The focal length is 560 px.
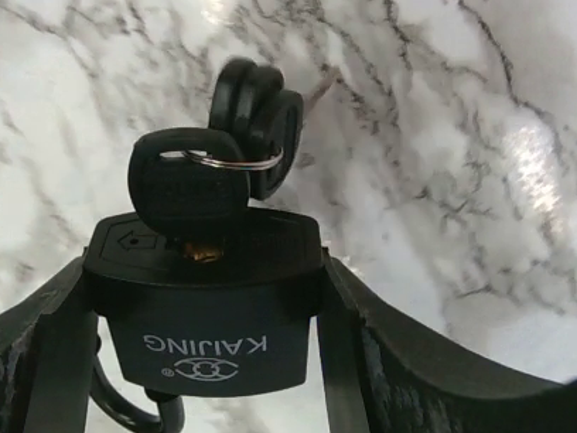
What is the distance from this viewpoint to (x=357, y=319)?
10.0 cm

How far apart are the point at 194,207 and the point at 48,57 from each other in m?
0.130

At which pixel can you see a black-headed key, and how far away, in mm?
(187, 186), 121 mm

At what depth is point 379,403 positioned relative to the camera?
83 mm

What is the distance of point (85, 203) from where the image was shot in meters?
0.233

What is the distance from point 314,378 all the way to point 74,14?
17.6cm

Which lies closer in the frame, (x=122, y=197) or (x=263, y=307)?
(x=263, y=307)

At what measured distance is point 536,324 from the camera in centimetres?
20.6

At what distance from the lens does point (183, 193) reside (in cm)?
12.1

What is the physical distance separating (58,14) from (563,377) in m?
0.231

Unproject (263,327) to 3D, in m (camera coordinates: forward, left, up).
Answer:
(0.132, 0.006, -0.026)

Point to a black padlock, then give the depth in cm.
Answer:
(207,327), 13.0 cm

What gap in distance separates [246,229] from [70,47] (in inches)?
4.71

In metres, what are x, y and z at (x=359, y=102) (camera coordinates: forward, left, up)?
(0.190, -0.024, 0.039)

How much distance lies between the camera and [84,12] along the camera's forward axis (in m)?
0.200

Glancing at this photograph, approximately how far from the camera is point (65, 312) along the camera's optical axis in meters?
0.106

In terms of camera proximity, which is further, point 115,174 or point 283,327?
point 115,174

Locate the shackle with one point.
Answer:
(136,413)

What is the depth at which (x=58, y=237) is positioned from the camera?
9.61 inches

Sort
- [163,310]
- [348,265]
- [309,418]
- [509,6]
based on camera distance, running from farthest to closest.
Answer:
[309,418]
[348,265]
[509,6]
[163,310]
